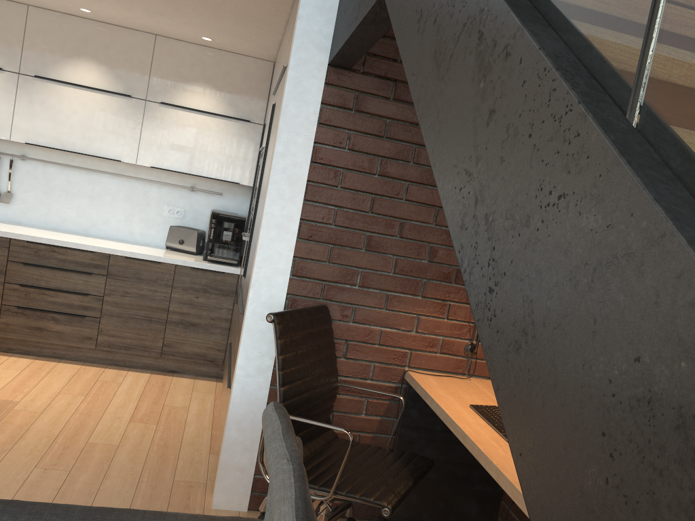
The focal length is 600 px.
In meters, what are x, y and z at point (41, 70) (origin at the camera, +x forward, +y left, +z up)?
(4.23, 2.15, 1.33)

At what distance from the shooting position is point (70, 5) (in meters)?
3.96

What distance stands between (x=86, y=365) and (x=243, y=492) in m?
2.09

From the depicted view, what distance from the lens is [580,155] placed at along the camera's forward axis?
0.54 metres

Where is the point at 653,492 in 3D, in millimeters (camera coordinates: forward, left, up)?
(387, -197, -149)

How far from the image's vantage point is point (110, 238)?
474 cm

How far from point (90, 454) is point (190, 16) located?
2577 mm

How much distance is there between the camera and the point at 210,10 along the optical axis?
3.48m

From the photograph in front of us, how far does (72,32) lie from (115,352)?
7.49ft

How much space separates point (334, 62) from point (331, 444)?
1.60 m

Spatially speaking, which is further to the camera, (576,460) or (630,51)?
(630,51)

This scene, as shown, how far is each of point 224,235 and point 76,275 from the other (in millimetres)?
1054

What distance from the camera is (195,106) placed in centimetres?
445

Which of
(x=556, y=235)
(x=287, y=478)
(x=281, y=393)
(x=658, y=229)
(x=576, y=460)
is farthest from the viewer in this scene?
(x=281, y=393)

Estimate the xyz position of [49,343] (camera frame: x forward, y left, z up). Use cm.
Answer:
(424, 210, -59)

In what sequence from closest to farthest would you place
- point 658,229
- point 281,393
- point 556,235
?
point 658,229
point 556,235
point 281,393

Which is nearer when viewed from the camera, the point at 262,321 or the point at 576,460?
the point at 576,460

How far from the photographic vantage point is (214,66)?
14.6 feet

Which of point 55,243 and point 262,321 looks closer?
point 262,321

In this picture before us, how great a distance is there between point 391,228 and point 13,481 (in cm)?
198

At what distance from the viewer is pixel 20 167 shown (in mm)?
4570

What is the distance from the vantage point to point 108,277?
4.22m

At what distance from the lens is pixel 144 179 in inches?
185
